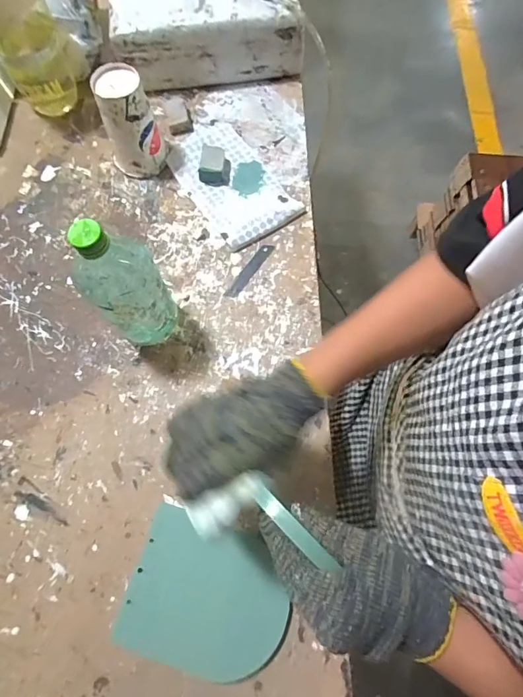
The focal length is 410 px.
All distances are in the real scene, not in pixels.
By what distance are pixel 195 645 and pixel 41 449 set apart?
0.942 ft

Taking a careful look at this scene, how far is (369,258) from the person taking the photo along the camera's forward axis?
5.222 ft

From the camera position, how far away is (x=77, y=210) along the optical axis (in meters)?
0.624

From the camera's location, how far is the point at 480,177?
1.105 meters

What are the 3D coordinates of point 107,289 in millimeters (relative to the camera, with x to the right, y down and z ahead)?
(-152, -58, 406)

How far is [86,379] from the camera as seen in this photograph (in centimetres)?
53.5

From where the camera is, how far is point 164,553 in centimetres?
46.8

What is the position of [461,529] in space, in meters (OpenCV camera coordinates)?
(0.132, 0.120, 0.271)

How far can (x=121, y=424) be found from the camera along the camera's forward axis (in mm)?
515

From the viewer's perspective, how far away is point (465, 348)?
11.18 inches

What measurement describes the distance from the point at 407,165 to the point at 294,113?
135.1 cm

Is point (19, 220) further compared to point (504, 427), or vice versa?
point (19, 220)

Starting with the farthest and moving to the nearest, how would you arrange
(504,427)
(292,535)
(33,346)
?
(33,346) → (292,535) → (504,427)

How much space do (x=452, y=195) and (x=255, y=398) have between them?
118.0 centimetres

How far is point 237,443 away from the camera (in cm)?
31.3

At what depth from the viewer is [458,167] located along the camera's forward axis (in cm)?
119.7

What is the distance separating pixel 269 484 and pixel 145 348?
296mm

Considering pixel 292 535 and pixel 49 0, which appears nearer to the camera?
pixel 292 535

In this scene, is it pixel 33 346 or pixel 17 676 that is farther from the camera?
pixel 33 346

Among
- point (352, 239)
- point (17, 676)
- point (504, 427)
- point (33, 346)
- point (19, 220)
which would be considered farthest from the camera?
point (352, 239)

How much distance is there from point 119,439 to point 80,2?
673mm

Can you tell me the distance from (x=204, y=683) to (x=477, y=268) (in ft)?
1.577

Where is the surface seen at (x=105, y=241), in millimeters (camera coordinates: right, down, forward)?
(-142, -98, 375)
